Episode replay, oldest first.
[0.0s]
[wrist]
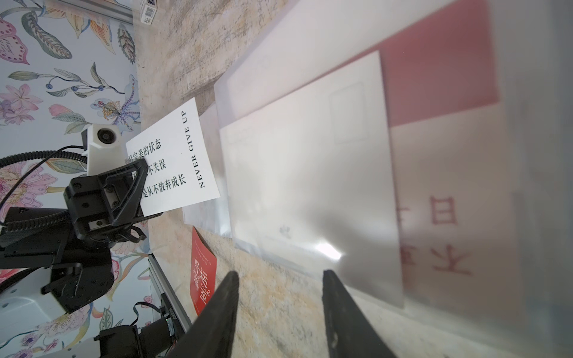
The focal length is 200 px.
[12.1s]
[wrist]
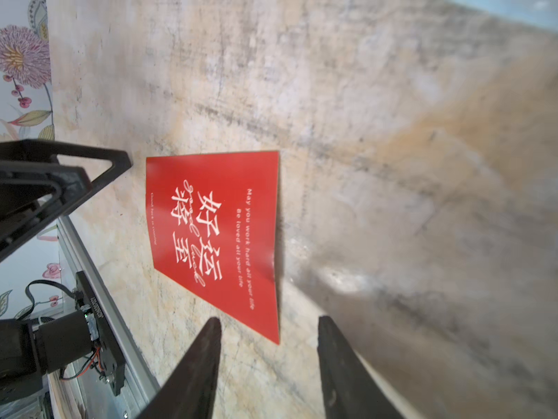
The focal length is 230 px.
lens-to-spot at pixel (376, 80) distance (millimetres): 79
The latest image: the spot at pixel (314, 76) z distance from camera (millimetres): 92
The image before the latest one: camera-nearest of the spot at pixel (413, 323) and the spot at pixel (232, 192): spot at pixel (413, 323)
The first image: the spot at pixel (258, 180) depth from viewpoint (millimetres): 142
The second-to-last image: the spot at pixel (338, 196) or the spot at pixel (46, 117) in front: spot at pixel (338, 196)
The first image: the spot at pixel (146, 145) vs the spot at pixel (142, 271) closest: spot at pixel (146, 145)
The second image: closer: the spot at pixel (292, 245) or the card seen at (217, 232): spot at pixel (292, 245)
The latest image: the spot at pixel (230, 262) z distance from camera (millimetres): 133
